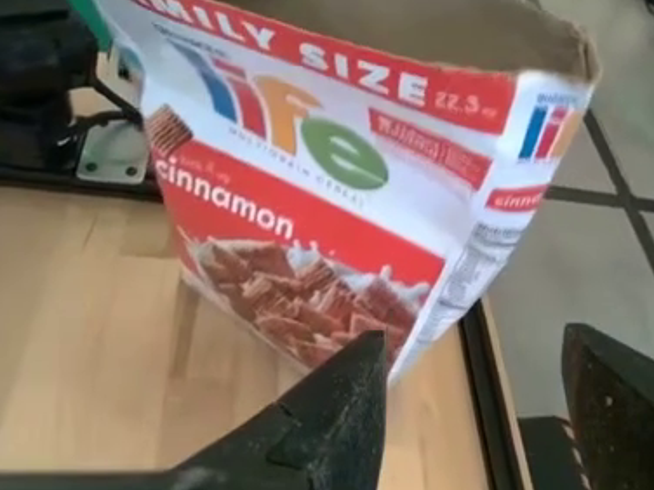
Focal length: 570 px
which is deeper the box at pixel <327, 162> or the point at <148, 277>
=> The point at <148, 277>
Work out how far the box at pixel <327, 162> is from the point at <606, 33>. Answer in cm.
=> Approx. 330.3 centimeters
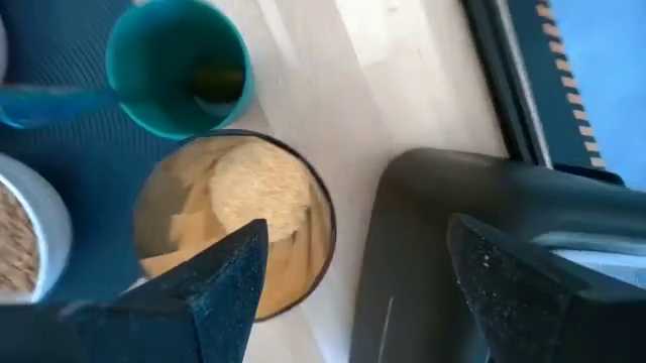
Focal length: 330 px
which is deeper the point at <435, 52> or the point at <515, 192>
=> The point at <435, 52>
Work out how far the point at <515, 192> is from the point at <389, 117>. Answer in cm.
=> Approx. 15.5 centimeters
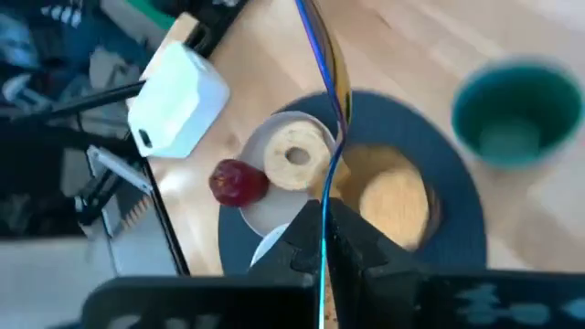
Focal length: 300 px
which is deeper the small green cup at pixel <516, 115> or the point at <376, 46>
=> The point at <376, 46>
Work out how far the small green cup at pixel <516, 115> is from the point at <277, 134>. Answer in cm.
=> Approx. 28.8 centimeters
